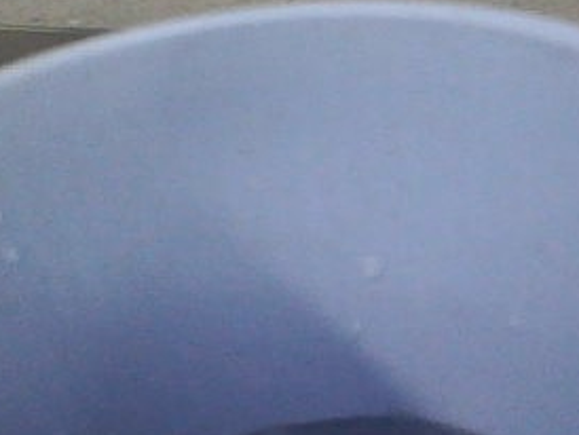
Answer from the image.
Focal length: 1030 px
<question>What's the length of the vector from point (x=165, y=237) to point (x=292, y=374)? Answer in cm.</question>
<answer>approx. 2.4 centimeters</answer>
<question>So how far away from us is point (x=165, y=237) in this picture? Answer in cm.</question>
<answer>approx. 11.7 centimeters</answer>
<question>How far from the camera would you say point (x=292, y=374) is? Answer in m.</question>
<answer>approx. 0.127 meters</answer>
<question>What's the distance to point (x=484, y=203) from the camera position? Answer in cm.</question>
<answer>approx. 11.4 centimeters</answer>
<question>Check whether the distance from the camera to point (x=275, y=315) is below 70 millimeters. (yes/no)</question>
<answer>no</answer>
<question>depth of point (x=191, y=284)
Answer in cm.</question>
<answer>approx. 12.0 centimeters</answer>
